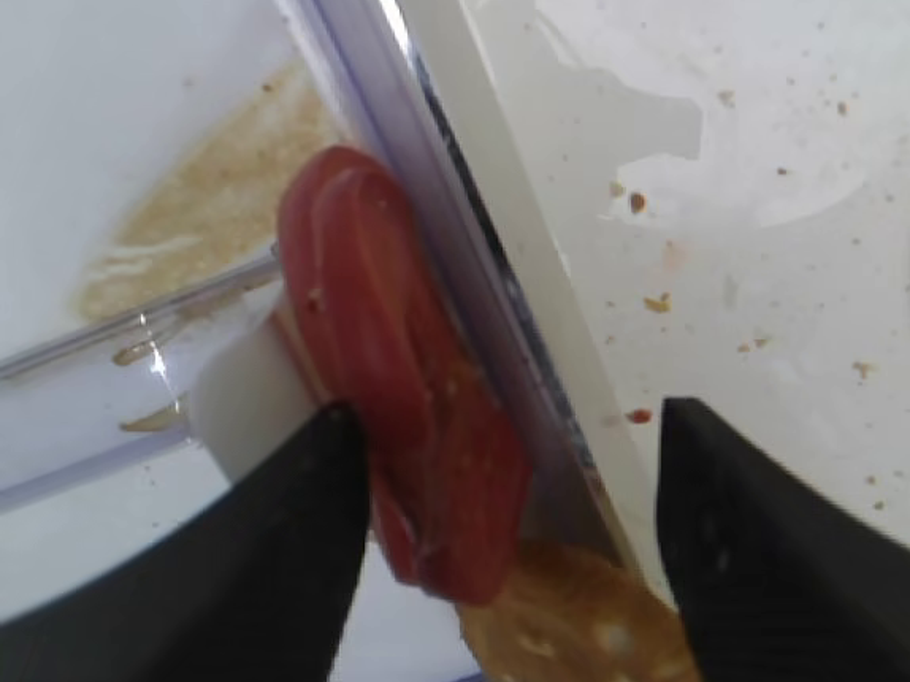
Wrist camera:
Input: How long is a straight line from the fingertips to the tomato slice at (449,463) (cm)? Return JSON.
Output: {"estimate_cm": 1.3}
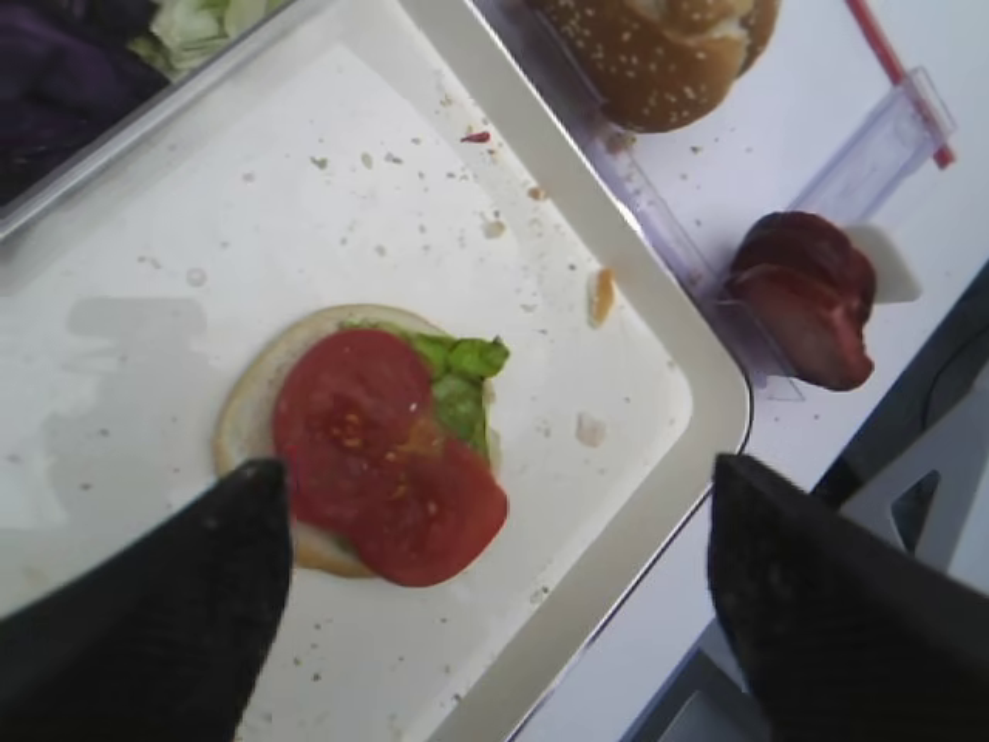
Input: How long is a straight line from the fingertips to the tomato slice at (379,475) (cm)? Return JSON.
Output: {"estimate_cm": 11.7}
